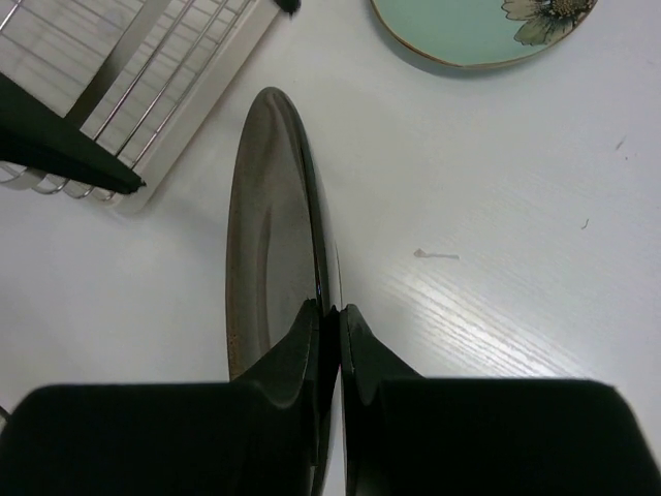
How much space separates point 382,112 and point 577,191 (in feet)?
0.56

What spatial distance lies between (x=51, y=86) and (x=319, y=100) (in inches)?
10.62

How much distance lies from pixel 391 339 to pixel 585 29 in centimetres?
30.5

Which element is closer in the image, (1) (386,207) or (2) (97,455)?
(2) (97,455)

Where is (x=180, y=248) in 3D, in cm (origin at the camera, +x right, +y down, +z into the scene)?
(-14.2, -0.4, 36.5)

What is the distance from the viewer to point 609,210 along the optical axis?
0.31 metres

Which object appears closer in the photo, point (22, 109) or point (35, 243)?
point (22, 109)

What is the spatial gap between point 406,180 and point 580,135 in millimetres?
144

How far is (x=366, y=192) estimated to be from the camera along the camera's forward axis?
1.133 ft

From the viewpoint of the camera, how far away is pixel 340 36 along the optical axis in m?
0.37

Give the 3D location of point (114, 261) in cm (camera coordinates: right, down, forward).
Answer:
(-20.7, 0.8, 37.3)

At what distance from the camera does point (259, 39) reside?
0.38 m

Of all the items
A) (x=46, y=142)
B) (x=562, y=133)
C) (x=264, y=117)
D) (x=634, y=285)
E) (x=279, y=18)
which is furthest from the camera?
(x=279, y=18)

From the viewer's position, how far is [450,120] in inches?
13.51

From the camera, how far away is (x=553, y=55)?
1.108ft

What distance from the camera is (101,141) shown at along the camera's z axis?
366mm

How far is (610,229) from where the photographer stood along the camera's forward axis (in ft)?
1.02

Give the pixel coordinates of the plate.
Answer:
(271, 228)
